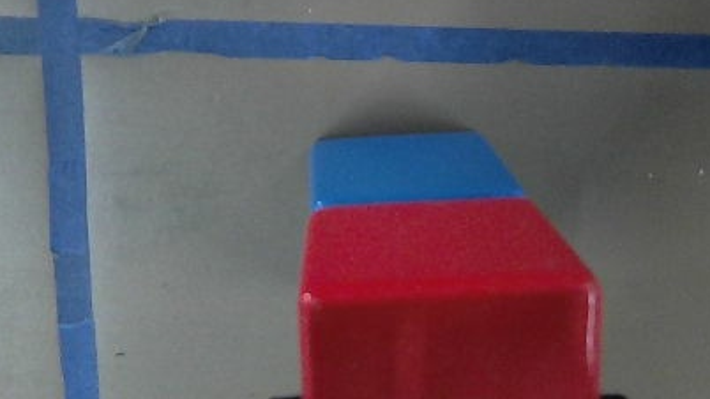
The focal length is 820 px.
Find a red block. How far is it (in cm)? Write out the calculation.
Location: (449, 316)
Edges: (304, 382), (597, 370)
Apparent span = √((597 - 304)² + (382 - 370)²) = 293 px
Physical span ≈ 4.8 cm
Distance = focal length × physical span / apparent span = 820 × 4.8 / 293 = 13.4 cm
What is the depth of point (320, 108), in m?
0.227
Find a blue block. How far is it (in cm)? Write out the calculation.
Location: (422, 166)
Edges: (312, 174), (502, 163)
Apparent span = √((502 - 312)² + (174 - 163)²) = 190 px
Physical span ≈ 4.7 cm
Distance = focal length × physical span / apparent span = 820 × 4.7 / 190 = 20.3 cm
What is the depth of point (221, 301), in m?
0.241
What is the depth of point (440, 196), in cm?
17.5
